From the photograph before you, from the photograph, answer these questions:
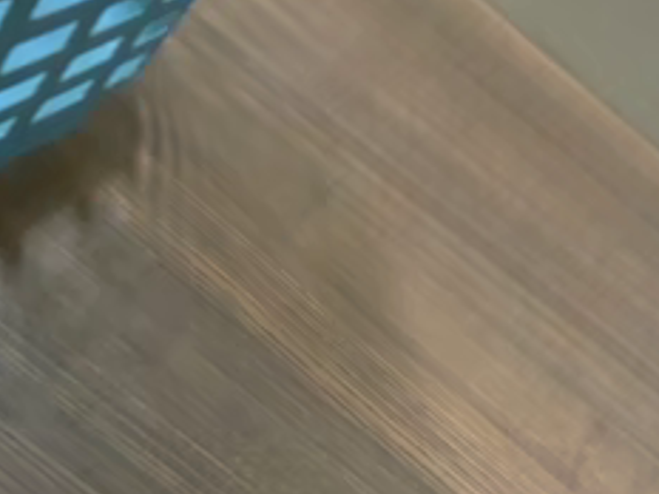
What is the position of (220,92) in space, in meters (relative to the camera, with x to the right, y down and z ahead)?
(-0.052, -0.074, 0.438)

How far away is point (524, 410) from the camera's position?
1.362 feet

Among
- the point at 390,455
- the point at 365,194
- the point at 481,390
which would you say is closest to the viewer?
the point at 390,455

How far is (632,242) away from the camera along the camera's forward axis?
55.1cm

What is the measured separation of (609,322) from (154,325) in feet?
0.855

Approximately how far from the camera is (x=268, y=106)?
452 millimetres

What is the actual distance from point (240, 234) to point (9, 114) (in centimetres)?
13.0

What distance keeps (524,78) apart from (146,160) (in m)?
0.308

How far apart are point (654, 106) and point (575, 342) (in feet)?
0.810

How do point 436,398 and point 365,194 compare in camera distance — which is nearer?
point 436,398

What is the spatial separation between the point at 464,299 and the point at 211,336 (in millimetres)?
142

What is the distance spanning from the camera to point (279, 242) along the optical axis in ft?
1.306

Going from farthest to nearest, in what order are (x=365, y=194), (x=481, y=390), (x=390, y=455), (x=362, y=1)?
1. (x=362, y=1)
2. (x=365, y=194)
3. (x=481, y=390)
4. (x=390, y=455)

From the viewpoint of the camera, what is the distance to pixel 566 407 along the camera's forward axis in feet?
1.416

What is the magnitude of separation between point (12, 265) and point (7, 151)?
0.130 feet

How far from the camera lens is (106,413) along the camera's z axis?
30.8 centimetres

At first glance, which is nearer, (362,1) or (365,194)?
(365,194)

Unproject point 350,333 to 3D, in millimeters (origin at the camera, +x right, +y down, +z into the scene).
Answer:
(9, 36, 389)

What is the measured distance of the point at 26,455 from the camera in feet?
0.938

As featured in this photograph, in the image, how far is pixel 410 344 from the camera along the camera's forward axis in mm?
403

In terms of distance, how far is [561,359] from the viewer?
451 millimetres

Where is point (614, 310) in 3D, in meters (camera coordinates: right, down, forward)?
(0.154, 0.034, 0.499)
